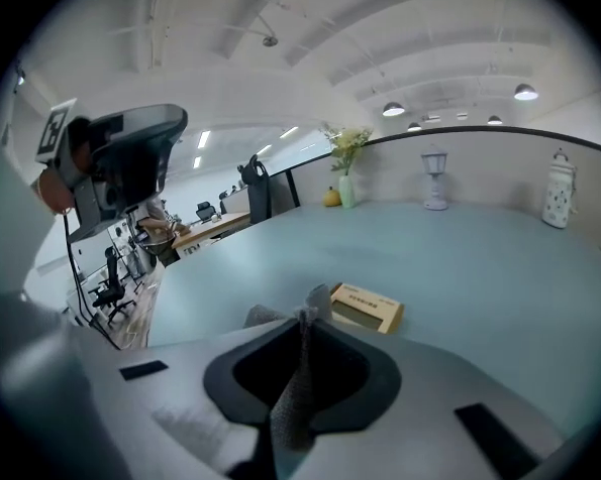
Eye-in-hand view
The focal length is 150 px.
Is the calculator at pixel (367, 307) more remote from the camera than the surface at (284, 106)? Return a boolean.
False
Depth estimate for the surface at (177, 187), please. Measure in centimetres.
Approximately 435.2cm.
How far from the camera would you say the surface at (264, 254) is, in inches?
Estimated at 14.6in.
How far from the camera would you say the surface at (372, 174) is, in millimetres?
Its depth is about 570mm.
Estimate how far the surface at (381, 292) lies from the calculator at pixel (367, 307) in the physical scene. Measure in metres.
That's roughly 0.045m.
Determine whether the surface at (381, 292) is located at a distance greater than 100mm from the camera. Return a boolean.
True
